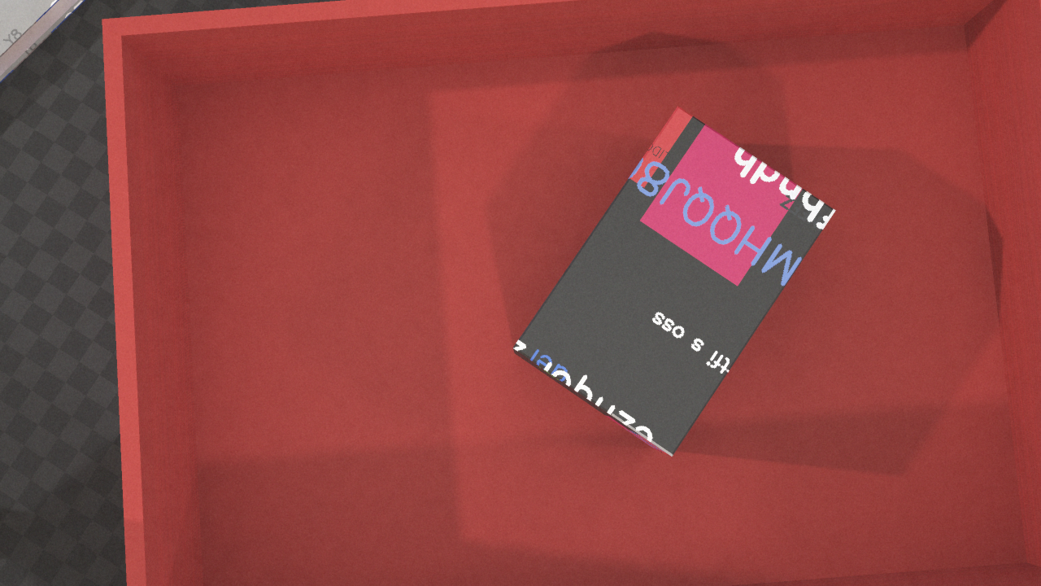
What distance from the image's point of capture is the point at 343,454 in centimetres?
49.5

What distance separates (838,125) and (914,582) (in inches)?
8.04

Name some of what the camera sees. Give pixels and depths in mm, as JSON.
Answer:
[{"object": "box", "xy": [673, 282], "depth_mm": 439}]

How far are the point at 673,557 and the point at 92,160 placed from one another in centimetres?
32.2

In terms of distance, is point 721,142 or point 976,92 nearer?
point 721,142

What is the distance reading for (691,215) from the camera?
17.37 inches

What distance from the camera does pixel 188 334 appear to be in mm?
497

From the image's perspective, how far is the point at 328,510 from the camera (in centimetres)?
49.3

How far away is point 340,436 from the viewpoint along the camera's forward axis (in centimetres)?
49.6

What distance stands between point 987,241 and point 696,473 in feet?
0.56

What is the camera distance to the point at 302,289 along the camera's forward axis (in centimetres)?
50.2

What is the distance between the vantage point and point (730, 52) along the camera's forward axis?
511 mm

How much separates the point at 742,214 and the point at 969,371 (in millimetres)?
143

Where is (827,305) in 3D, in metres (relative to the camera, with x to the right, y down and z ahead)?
(0.139, 0.006, 0.500)

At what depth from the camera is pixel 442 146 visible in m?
0.51

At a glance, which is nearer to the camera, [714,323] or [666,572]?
[714,323]

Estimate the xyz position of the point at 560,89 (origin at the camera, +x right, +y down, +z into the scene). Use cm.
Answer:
(1.9, -9.4, 50.9)

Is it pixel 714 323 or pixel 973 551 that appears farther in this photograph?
pixel 973 551
